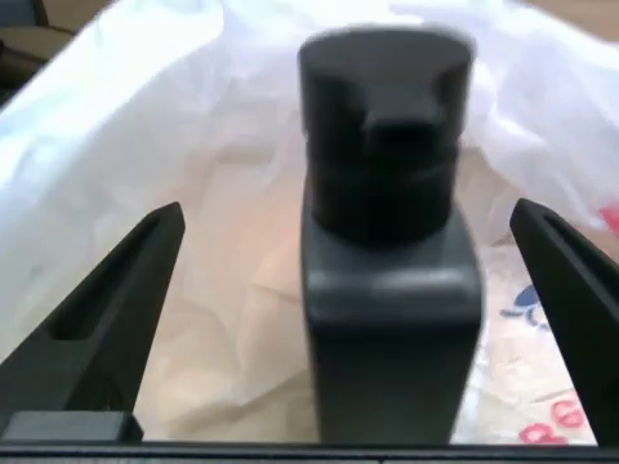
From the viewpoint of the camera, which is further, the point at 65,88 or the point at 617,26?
the point at 617,26

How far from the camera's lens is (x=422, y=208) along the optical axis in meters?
0.08

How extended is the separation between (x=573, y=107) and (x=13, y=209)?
0.21m

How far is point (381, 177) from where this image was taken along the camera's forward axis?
0.07 m

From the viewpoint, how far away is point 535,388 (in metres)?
0.17

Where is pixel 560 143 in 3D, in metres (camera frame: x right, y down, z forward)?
(0.120, -0.042, 0.198)

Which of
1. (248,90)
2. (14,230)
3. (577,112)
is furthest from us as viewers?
(577,112)

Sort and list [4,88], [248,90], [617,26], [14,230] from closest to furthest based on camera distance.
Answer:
1. [14,230]
2. [248,90]
3. [617,26]
4. [4,88]

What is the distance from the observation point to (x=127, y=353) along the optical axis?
0.279 ft

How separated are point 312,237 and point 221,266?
0.299 ft

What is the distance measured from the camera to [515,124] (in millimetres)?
197

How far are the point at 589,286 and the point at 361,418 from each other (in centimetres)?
5.7

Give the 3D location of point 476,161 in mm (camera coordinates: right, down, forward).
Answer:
(86, -36, 215)

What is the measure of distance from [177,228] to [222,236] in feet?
0.16

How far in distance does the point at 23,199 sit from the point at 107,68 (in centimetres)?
3.3

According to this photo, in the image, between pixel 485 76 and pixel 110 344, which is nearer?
pixel 110 344

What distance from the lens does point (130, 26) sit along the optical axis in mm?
98

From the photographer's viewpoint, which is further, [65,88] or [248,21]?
[248,21]

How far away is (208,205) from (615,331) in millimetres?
124

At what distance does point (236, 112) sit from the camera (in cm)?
12.8

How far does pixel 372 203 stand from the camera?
74mm

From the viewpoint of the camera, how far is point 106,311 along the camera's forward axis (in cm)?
8.1

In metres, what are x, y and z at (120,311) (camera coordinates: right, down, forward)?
(-0.036, 0.015, 0.082)
